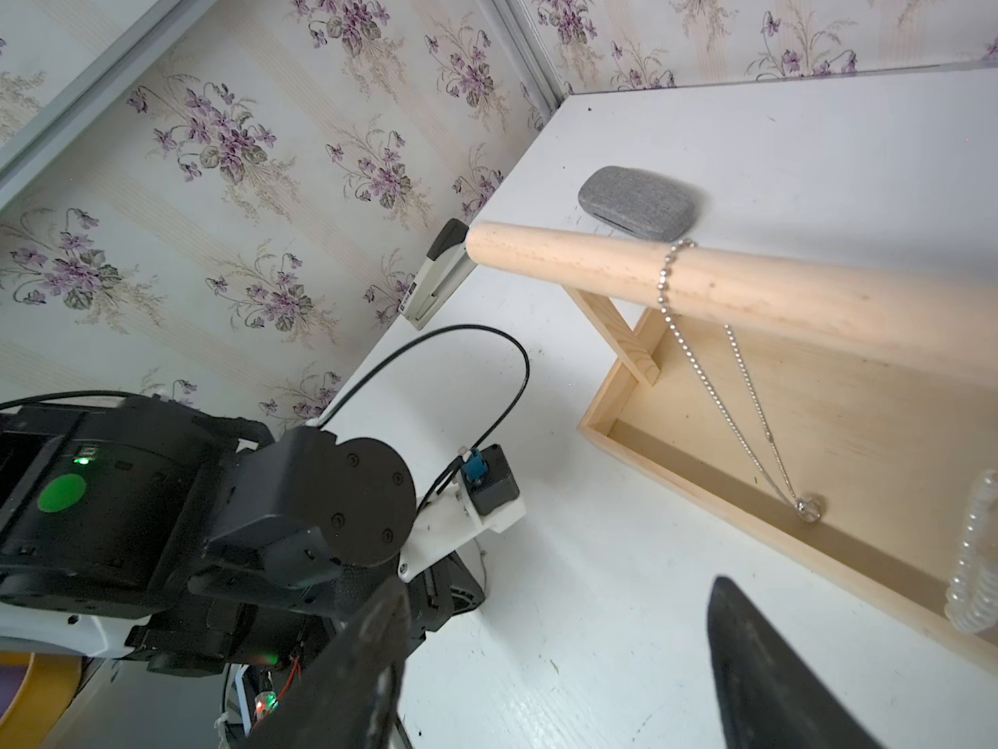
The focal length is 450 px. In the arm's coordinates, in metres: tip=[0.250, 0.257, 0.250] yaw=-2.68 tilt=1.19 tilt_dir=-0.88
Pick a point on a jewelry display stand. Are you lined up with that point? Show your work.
Jewelry display stand: at (890, 414)
Going straight down, the gripper lands at: (757, 685)
Offset right in the picture ≈ 0.119 m
Offset up in the picture ≈ 0.134 m
Picture right, in the arm's axes = (cos(yaw), sin(yaw)) = (cos(-2.68), sin(-2.68)) = (-0.895, -0.445)
Picture up, in the arm's axes = (-sin(yaw), cos(yaw)) = (0.445, -0.895)
Move = offset right * picture right + offset up * picture up = 0.119 * (-0.895, -0.445) + 0.134 * (0.445, -0.895) = (-0.047, -0.173) m
Goal = tip + move = (0.250, 0.257) + (-0.047, -0.173) = (0.203, 0.084) m
Distance to move = sqrt((-0.047)^2 + (-0.173)^2) = 0.179 m
Lined up (within 0.02 m)? 0.179 >= 0.02, so no
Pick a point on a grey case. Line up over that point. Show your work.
Grey case: at (639, 201)
Going straight down, the gripper lands at: (757, 685)
Offset right in the picture ≈ -0.009 m
Offset up in the picture ≈ 0.395 m
Picture right, in the arm's axes = (cos(yaw), sin(yaw)) = (cos(-2.68), sin(-2.68)) = (-0.895, -0.445)
Picture up, in the arm's axes = (-sin(yaw), cos(yaw)) = (0.445, -0.895)
Move = offset right * picture right + offset up * picture up = -0.009 * (-0.895, -0.445) + 0.395 * (0.445, -0.895) = (0.184, -0.350) m
Goal = tip + move = (0.250, 0.257) + (0.184, -0.350) = (0.434, -0.093) m
Distance to move = sqrt(0.184^2 + (-0.350)^2) = 0.395 m
Lined up before the move (within 0.02 m)? 0.395 >= 0.02, so no
